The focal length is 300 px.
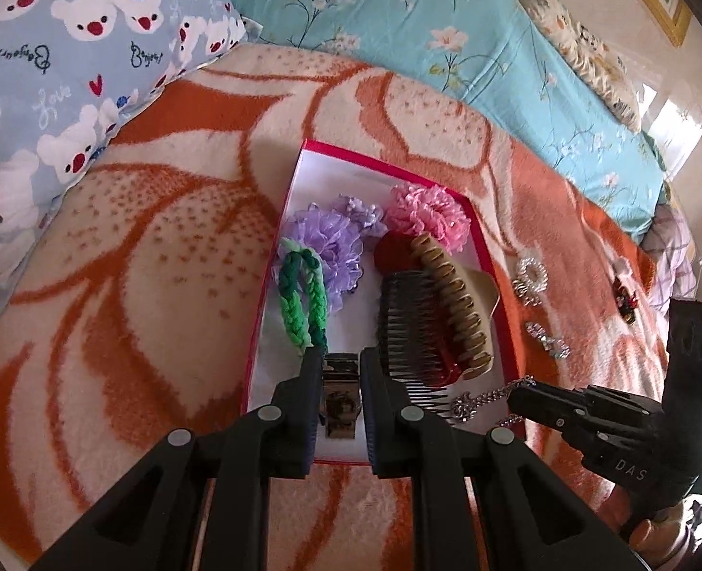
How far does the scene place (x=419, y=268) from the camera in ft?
0.766

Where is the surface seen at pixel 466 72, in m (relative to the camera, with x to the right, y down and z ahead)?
(0.212, -0.375, 0.400)

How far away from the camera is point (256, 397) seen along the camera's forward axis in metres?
0.165

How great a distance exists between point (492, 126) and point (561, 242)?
0.241 m

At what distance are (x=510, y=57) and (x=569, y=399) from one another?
54.7 cm

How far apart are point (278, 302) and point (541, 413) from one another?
19.0cm

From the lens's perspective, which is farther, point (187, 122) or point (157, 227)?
point (187, 122)

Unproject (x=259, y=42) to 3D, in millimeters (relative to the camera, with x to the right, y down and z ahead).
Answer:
(-152, -416, 365)

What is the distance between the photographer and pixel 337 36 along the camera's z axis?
1.193ft

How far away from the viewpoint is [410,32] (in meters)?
0.349

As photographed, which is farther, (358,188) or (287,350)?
(358,188)

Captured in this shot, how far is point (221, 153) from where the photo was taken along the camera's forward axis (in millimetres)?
267

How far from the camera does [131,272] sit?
0.567 ft

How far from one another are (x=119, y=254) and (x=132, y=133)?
0.174 metres

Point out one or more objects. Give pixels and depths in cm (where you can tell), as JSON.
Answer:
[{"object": "shiny metal hair clip", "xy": [339, 398], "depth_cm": 11.6}, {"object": "pink-rimmed box", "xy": [368, 162], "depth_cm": 30.8}, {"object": "pink scrunchie", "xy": [427, 218], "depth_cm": 26.4}, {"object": "bear-print pillow", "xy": [65, 61]}, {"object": "silver chain", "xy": [478, 398]}, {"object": "green braided band", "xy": [301, 296]}]

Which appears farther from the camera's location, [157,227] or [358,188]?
[358,188]

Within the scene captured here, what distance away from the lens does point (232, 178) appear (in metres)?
0.255

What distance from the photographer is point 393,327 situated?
214 mm
